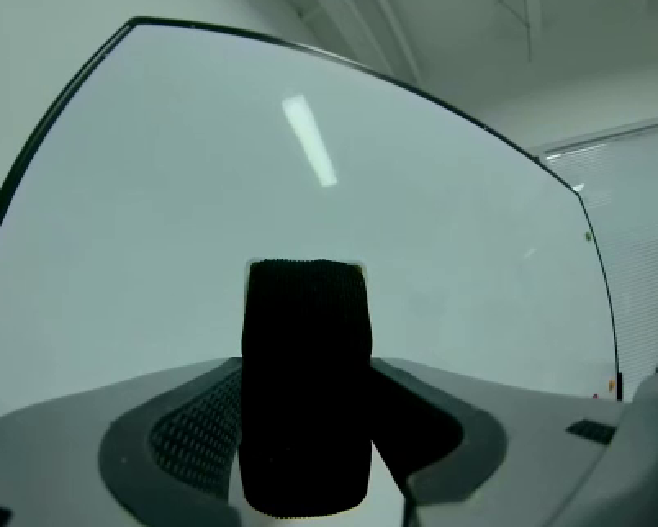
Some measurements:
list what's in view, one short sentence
A whiteboard, a black ribbed block, grey gripper parts, window blinds and a bit of ceiling.
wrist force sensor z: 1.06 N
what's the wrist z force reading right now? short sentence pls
The wrist z force reads 1.06 N.
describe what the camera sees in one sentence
A wide-angle view of a large whiteboard with a light reflected in it, with a black ribbed block in front and grey gripper parts along the bottom.
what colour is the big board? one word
White
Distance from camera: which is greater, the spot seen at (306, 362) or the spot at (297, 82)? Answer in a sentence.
The spot at (297, 82) is more distant.
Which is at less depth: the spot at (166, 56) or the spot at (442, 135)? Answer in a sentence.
The spot at (166, 56) sits closer.
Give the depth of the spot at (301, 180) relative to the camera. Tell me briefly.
Estimated at 8.2 inches.
